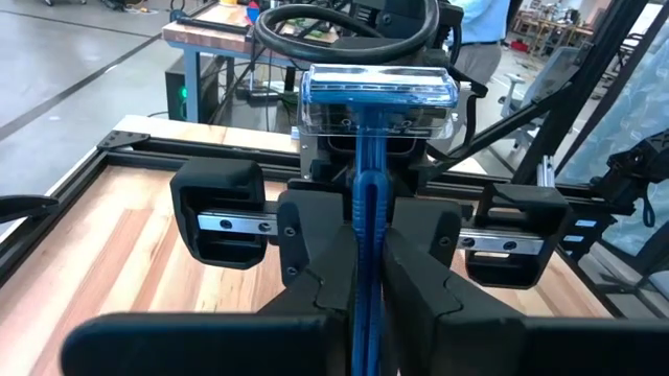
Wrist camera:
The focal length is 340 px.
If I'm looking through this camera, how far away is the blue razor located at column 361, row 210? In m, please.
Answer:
0.100
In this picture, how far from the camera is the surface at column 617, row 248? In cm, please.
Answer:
198.6
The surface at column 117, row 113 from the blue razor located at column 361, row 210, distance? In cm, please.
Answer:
305.5
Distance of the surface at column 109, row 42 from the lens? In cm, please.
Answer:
389.7
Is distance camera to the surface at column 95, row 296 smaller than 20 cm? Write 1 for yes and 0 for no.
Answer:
0
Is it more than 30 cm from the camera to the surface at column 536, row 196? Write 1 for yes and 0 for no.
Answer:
0
